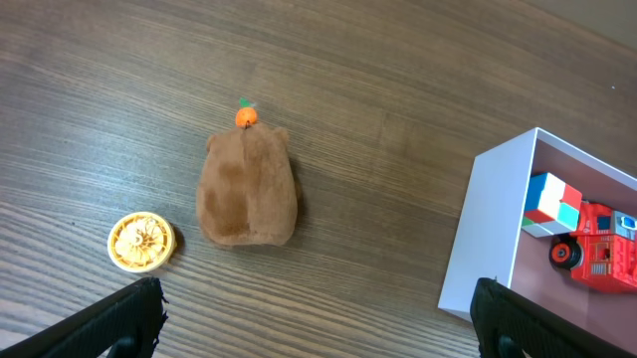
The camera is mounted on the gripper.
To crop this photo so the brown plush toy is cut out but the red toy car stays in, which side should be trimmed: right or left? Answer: left
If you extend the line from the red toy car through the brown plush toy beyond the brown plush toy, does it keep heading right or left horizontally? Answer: left
